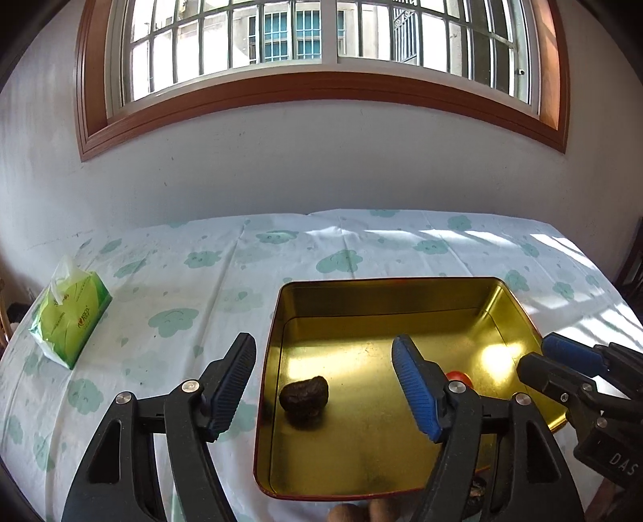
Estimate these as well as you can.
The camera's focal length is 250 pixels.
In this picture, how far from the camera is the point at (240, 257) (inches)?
Roughly 13.6 in from the viewpoint.
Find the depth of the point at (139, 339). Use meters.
The point at (139, 339) sits about 0.219 m away.
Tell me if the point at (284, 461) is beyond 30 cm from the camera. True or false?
false
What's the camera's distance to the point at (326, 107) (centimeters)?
It's about 44.7 cm away.
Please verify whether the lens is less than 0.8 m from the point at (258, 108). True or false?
true
